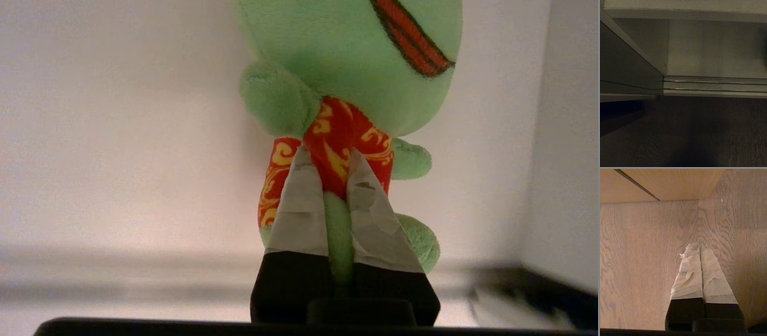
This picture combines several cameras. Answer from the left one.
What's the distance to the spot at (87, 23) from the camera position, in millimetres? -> The depth is 193 millimetres.
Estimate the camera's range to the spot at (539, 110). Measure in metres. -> It's about 0.274 metres away.
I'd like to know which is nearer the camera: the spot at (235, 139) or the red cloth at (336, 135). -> Going with the red cloth at (336, 135).
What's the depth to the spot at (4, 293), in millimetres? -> I'd estimate 194 millimetres.
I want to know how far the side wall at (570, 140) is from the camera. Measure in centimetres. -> Close to 24.5 centimetres.
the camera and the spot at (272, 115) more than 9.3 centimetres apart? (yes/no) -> yes
